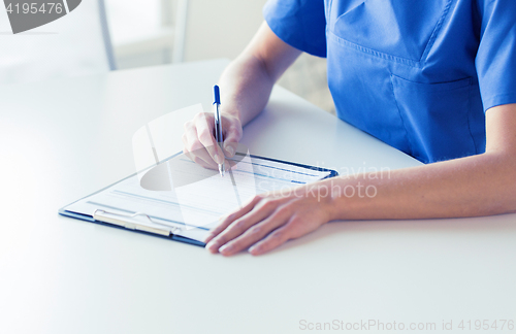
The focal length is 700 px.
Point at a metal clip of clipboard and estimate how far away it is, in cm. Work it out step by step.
Position in the image: (133, 225)
Edges: (93, 213), (181, 230)
Span in the image = √((181 - 93)² + (230 - 213)²) = 90 px
Physical span ≈ 10.8 cm
Depth = focal length · physical span / span in the image = 700 · 10.8 / 90 = 84.0 cm
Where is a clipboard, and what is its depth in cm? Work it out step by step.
Position in the image: (142, 216)
Edges: (62, 214), (336, 175)
Span in the image = √((336 - 62)² + (214 - 175)²) = 277 px
Physical span ≈ 33.5 cm
Depth = focal length · physical span / span in the image = 700 · 33.5 / 277 = 84.7 cm
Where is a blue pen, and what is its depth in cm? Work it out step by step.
Position in the image: (218, 124)
Edges: (216, 85), (222, 175)
Span in the image = √((222 - 216)² + (175 - 85)²) = 90 px
Physical span ≈ 13.1 cm
Depth = focal length · physical span / span in the image = 700 · 13.1 / 90 = 101.9 cm
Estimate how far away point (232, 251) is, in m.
0.805
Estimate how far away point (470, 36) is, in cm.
93.8
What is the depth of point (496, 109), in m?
0.892
